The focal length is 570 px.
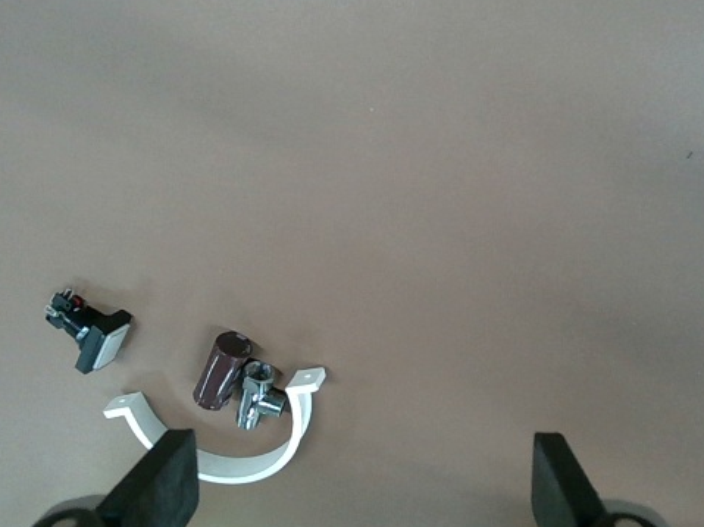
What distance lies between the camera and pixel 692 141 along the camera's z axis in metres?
0.334

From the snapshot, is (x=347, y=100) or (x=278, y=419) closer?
(x=347, y=100)

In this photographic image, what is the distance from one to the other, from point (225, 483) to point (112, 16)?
380 mm

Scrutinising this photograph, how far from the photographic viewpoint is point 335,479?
1.661 feet

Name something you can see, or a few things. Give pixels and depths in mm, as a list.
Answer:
- metal fitting (254, 400): 469 mm

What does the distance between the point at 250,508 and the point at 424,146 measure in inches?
14.87

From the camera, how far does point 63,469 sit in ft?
1.888

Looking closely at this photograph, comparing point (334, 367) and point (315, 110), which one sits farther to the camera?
point (334, 367)

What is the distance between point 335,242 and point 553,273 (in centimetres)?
15.6

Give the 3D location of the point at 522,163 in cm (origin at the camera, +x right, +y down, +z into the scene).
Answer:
(11.2, -6.6, 36.3)

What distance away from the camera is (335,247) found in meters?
0.418

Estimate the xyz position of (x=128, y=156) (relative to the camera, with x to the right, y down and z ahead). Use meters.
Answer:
(-0.162, -0.078, 0.426)

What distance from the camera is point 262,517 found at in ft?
1.788

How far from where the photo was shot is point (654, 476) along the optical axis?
435 mm

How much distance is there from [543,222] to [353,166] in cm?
13.4

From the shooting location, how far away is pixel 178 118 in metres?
0.405

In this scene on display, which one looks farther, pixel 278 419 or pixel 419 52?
pixel 278 419

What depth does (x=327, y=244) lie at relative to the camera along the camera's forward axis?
1.371 feet
